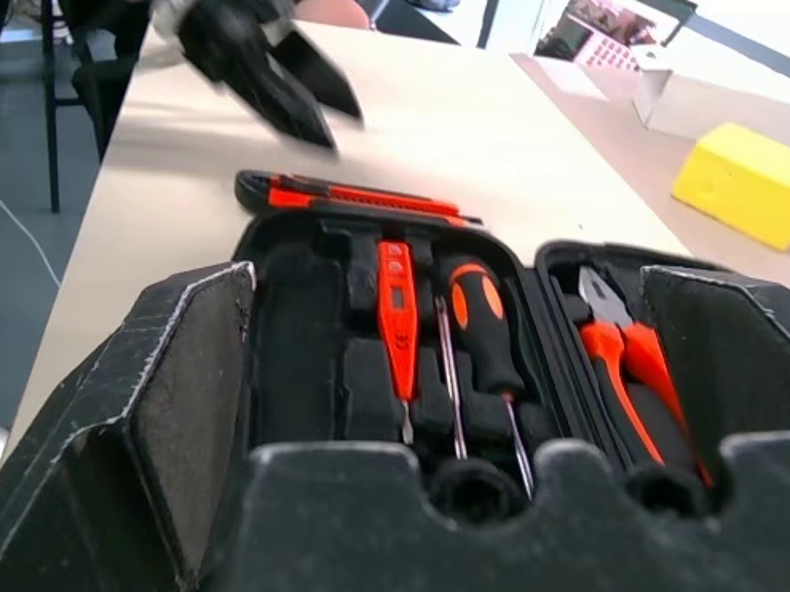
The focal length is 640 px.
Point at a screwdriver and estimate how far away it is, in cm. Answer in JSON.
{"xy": [476, 303], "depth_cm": 30.0}
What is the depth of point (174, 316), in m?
0.071
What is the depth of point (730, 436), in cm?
7.9
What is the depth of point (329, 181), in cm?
38.5
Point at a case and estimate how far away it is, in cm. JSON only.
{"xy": [214, 479], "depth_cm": 7.8}
